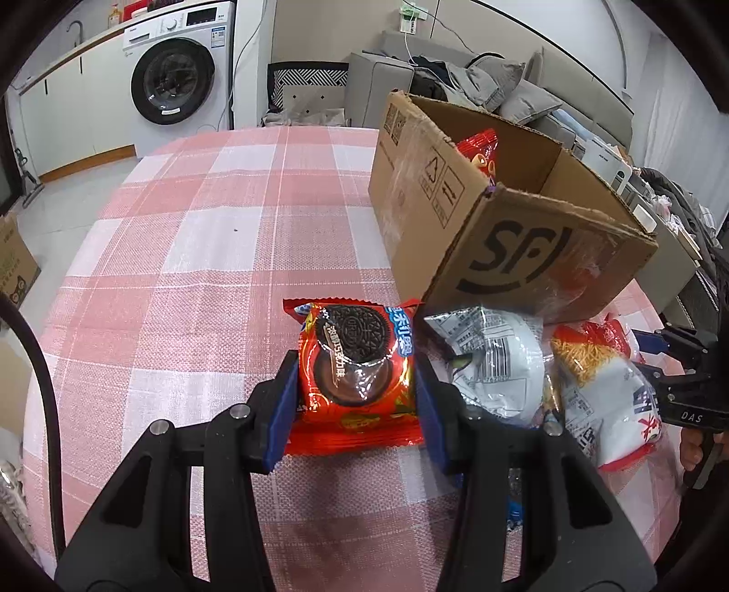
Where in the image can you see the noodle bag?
(606,392)

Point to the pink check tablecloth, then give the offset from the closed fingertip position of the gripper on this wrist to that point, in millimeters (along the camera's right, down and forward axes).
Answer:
[192, 255], offset (-130, -58, 63)

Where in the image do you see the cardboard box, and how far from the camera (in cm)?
(524,255), 12.1 cm

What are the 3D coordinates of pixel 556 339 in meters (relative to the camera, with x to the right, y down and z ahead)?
(0.121, 0.033, 0.136)

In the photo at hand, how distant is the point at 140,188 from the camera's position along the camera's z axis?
24.6 cm

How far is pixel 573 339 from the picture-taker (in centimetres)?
13.0

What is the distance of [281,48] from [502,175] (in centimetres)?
216.7

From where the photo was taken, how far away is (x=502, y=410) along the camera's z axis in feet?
0.367

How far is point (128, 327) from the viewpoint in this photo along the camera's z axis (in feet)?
0.469

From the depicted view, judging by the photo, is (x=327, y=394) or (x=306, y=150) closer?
(x=327, y=394)

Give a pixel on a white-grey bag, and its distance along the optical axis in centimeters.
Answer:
(497, 360), 12.3 centimeters

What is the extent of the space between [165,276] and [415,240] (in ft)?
0.589

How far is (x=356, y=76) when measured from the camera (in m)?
1.383

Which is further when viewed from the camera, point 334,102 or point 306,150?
point 334,102

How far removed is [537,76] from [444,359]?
9.636 feet

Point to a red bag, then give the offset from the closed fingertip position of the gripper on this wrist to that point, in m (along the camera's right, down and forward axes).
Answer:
(479,150), offset (0.098, -0.142, 0.061)

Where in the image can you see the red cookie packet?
(356, 364)

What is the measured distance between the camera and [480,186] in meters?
0.099

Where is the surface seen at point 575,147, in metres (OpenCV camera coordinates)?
(1.539, -0.966, 1.340)

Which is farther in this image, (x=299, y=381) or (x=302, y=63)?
(x=302, y=63)

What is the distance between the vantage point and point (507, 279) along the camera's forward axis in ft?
0.448

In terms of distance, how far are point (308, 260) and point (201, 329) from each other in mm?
93

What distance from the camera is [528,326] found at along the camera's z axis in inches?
5.30
